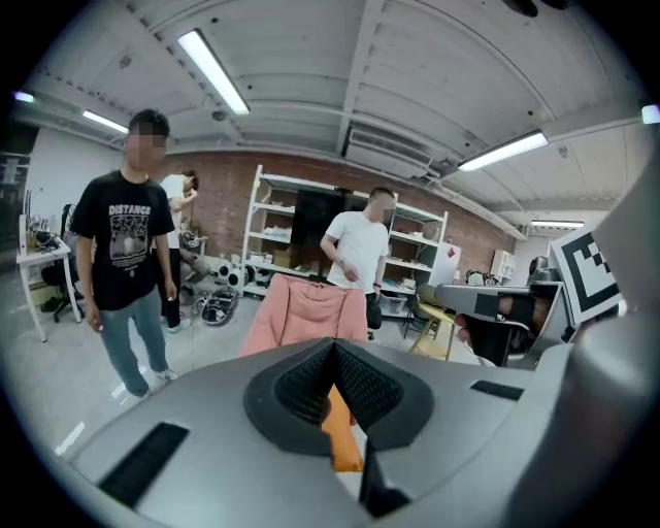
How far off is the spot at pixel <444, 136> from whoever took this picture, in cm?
144.3 cm
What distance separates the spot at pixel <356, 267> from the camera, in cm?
115.5 cm
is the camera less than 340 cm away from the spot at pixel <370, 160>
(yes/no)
yes
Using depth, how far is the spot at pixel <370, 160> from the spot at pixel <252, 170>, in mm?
2059 mm
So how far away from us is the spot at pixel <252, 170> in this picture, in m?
2.383 m
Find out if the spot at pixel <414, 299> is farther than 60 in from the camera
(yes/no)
yes
